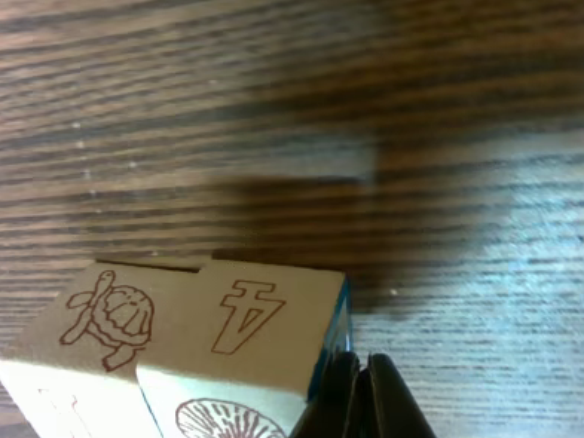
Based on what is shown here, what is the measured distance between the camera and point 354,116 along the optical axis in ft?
0.261

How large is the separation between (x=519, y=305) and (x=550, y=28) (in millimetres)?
54

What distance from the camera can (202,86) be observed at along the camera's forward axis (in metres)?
0.085

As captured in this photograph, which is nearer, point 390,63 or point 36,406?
point 390,63

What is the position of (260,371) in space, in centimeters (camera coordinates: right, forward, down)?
(-0.5, 8.4, 2.6)

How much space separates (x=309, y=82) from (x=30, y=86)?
0.054 metres

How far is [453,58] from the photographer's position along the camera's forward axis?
6.9 cm

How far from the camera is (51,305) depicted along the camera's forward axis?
110 mm

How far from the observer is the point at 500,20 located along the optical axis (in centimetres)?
6.4

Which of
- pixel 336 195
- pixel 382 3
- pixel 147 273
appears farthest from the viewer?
pixel 147 273

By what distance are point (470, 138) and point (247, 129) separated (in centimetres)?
3.9

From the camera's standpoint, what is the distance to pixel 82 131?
99 mm

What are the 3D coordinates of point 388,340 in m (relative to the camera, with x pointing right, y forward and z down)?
(0.022, 0.108, 0.028)

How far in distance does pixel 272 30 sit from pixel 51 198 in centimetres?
6.6

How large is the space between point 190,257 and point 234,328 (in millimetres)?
24

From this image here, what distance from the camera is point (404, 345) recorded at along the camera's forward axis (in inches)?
4.21

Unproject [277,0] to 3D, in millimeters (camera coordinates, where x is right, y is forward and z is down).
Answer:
(-2, 73, -33)

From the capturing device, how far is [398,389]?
0.245ft

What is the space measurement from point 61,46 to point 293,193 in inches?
1.88

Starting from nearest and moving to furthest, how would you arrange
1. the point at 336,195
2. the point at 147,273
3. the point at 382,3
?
1. the point at 382,3
2. the point at 336,195
3. the point at 147,273

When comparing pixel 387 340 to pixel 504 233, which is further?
pixel 387 340

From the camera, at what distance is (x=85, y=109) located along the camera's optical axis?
0.095 m
